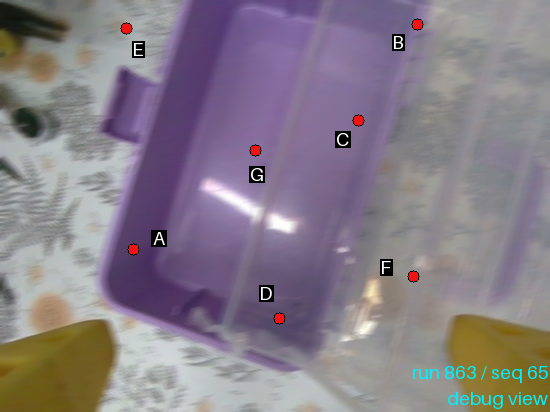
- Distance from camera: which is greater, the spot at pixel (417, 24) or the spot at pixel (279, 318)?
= spot at pixel (279, 318)
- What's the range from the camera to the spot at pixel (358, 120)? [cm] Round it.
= 28
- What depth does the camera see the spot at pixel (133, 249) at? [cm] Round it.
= 25
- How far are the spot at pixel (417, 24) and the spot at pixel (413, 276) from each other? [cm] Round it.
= 18
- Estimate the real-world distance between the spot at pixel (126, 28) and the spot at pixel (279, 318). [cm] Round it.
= 29
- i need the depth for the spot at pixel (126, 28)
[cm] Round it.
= 30
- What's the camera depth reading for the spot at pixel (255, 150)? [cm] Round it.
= 28
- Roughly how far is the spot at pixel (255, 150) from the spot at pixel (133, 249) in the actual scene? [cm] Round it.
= 12
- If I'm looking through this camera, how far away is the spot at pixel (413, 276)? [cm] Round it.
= 27
